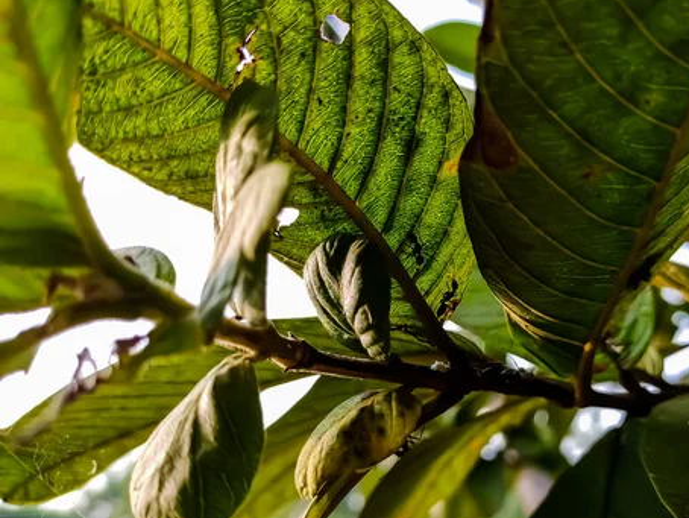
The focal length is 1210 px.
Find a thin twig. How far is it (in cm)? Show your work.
Position in the image: (418, 374)
Edges: (217, 341), (666, 398)
Span in pixels = sqrt((666 - 217)**2 + (398 - 341)**2) = 453 px
Actual span ~ 8.5 cm
Distance = focal length * actual span / span in pixels = 1210 * 8.5 / 453 = 22.7 cm
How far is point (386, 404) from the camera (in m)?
0.22
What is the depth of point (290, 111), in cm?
23.5
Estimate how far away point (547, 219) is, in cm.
22.0
